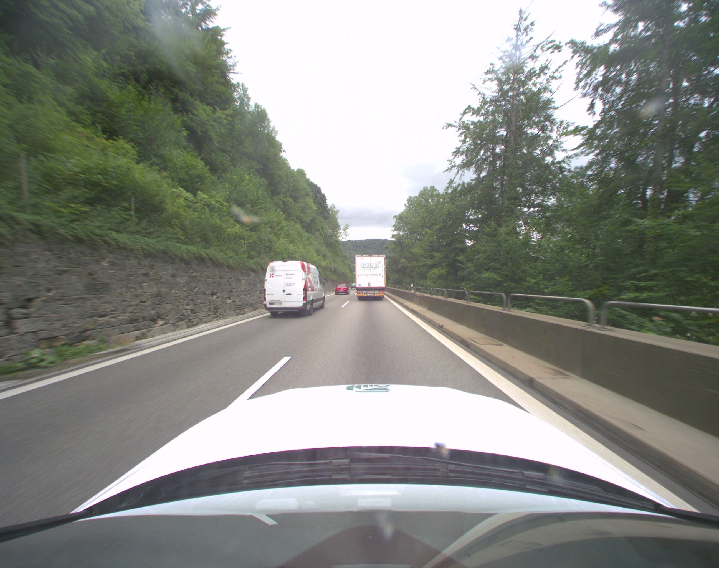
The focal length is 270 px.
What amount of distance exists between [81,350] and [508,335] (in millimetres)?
9179

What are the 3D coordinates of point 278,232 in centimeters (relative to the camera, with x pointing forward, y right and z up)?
(2677, -861, 487)

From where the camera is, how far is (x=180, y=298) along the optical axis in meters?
9.25

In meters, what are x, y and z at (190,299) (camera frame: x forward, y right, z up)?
(9.75, -6.32, -0.62)

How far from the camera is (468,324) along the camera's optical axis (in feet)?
27.0

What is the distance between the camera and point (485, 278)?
18.4 m

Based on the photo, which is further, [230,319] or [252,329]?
[230,319]

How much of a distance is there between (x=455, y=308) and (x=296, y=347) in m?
5.75

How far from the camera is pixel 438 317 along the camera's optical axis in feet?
35.0

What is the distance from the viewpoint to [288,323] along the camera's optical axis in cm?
1071

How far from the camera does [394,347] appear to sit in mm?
6310

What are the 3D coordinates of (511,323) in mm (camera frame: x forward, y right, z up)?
(5755, 3140, -864)

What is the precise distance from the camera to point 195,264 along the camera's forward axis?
10.6 meters

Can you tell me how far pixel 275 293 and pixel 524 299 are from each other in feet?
47.1

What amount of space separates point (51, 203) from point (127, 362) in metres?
4.15

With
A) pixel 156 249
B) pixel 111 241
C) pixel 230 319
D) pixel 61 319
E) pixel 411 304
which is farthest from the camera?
pixel 411 304

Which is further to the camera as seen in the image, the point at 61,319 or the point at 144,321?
the point at 144,321

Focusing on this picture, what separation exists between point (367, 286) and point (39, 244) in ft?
59.2

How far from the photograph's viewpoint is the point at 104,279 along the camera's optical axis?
6777 millimetres

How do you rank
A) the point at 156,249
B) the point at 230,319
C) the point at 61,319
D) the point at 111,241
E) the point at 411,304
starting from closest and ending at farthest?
the point at 61,319, the point at 111,241, the point at 156,249, the point at 230,319, the point at 411,304

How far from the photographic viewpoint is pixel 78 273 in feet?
20.3

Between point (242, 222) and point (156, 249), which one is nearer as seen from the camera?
point (156, 249)

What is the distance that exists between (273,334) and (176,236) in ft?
18.4
